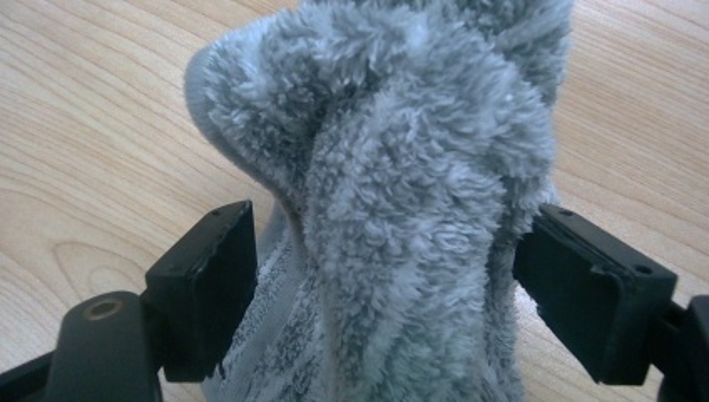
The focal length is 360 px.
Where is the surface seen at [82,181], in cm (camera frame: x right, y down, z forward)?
(-11.3, -0.8, 15.1)

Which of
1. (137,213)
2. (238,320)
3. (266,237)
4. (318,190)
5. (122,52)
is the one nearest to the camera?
(318,190)

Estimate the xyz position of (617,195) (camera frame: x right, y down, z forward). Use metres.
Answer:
(0.104, -0.002, 0.142)

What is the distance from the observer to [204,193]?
0.485ft

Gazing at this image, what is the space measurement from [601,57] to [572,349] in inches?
5.51

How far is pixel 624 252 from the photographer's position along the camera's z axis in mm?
68

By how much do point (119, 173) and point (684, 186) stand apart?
0.229m

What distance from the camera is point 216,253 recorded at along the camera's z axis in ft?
0.237

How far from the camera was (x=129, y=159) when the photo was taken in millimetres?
153

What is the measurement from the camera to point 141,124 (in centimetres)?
15.7

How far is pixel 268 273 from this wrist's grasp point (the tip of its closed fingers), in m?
0.039

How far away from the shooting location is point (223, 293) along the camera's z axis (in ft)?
0.248

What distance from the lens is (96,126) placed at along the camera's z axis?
15.7 centimetres

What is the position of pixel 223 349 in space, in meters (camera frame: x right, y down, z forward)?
(-0.027, 0.031, 0.075)

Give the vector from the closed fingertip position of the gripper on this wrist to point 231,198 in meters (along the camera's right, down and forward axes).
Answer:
(-0.058, -0.007, 0.034)

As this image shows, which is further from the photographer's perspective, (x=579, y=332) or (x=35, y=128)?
(x=35, y=128)

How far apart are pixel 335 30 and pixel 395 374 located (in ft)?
0.172

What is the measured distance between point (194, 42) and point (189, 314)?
0.146 m

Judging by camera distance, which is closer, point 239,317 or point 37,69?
point 239,317

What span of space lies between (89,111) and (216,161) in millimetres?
65

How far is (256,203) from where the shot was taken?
146 millimetres

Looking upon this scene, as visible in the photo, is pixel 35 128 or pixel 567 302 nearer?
pixel 567 302

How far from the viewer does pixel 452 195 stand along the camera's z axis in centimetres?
5.4

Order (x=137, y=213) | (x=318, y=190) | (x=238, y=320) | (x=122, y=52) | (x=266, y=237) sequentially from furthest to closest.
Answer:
1. (x=122, y=52)
2. (x=137, y=213)
3. (x=266, y=237)
4. (x=238, y=320)
5. (x=318, y=190)

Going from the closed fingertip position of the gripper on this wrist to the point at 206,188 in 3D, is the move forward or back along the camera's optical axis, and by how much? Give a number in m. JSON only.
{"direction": "forward", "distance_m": 0.036}

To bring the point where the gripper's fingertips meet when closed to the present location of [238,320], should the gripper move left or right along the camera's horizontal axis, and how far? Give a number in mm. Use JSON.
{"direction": "left", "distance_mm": 35}

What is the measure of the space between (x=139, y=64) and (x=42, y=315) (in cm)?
11.1
